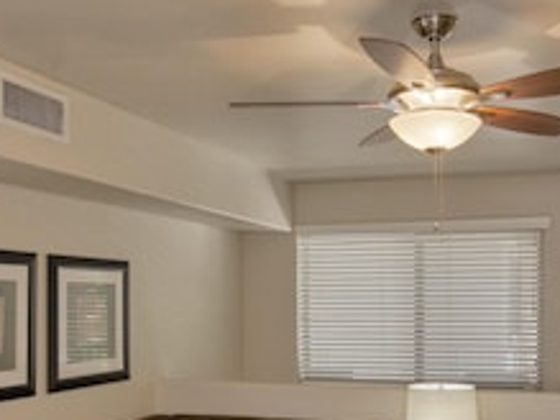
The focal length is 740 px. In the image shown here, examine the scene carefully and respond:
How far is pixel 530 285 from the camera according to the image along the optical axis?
16.1 feet

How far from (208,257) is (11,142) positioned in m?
2.38

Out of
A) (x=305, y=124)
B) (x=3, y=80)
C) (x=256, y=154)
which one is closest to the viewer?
(x=3, y=80)

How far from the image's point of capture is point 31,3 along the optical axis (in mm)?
2497

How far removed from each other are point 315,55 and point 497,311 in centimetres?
284

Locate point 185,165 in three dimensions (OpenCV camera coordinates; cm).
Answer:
(-49, -21, 417)

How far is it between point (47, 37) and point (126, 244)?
1747 mm

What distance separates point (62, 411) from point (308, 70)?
6.74ft

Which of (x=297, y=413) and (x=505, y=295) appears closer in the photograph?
(x=297, y=413)

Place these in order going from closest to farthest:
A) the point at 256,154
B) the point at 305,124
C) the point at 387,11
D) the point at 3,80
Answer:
the point at 387,11 < the point at 3,80 < the point at 305,124 < the point at 256,154

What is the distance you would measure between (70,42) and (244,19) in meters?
0.68

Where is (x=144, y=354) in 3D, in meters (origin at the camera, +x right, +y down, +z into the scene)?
(-0.78, 0.87, 4.42)

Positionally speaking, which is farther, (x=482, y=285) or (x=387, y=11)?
(x=482, y=285)

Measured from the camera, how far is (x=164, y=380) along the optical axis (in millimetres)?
4474

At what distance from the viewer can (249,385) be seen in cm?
415

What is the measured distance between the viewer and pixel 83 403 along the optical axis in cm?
386

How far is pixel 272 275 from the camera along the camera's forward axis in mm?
5697

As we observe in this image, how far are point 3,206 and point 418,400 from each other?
6.85 ft

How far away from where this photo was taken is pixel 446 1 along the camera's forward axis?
7.61 feet

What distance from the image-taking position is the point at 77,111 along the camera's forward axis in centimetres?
341

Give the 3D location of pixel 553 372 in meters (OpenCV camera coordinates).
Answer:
(1.86, 1.10, 4.75)

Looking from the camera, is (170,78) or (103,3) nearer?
(103,3)

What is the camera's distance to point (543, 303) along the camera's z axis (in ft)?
15.9
